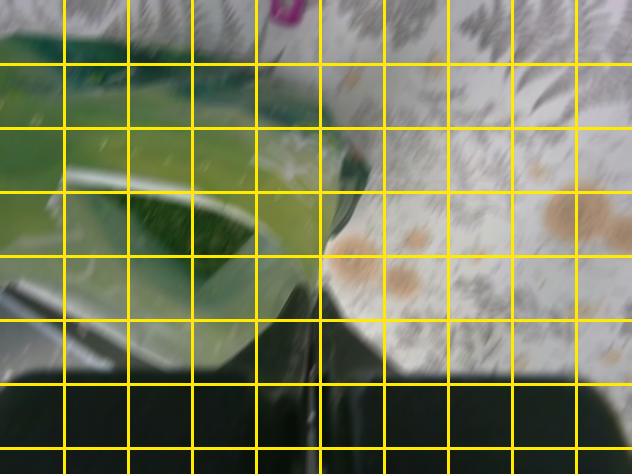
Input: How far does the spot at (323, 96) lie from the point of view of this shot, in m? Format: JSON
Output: {"result_m": 0.340}
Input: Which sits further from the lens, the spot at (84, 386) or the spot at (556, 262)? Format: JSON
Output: {"result": "spot at (556, 262)"}
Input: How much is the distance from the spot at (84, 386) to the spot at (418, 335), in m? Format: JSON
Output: {"result_m": 0.357}
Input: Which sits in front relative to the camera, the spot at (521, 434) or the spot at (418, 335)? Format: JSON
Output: {"result": "spot at (521, 434)"}
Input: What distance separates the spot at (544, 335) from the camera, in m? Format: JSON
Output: {"result_m": 0.349}
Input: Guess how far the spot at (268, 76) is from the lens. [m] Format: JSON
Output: {"result_m": 0.344}
